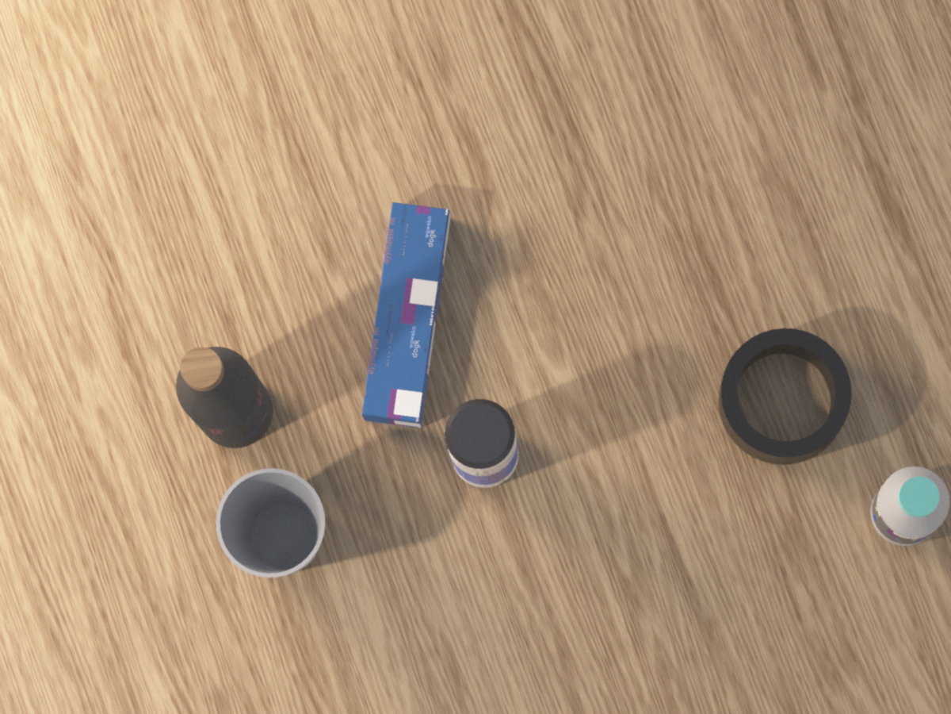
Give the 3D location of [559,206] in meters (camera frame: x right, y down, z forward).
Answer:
(0.067, -0.120, 2.551)

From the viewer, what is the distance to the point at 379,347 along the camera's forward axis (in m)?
2.501

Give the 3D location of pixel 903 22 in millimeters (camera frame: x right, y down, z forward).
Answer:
(344, -269, 2565)

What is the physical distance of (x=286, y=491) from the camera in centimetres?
247.4

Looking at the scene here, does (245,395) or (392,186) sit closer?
(245,395)

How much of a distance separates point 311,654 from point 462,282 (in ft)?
1.047

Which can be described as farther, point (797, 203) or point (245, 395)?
point (797, 203)

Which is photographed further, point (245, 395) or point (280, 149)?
point (280, 149)

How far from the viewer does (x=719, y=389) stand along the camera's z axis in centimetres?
250.3

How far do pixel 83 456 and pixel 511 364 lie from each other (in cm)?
34.8

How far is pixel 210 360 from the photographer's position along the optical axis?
2.307 metres

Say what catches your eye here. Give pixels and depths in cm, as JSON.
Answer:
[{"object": "bottle", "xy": [223, 396], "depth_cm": 236.0}, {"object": "can", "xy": [482, 443], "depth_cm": 238.9}]

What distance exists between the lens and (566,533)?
2511 millimetres

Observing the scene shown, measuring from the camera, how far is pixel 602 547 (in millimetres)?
2509

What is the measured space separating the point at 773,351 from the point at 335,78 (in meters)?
0.416

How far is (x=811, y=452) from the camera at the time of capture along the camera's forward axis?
2467mm

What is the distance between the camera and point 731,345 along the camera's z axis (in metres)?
2.530

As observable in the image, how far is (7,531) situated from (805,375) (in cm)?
64.4
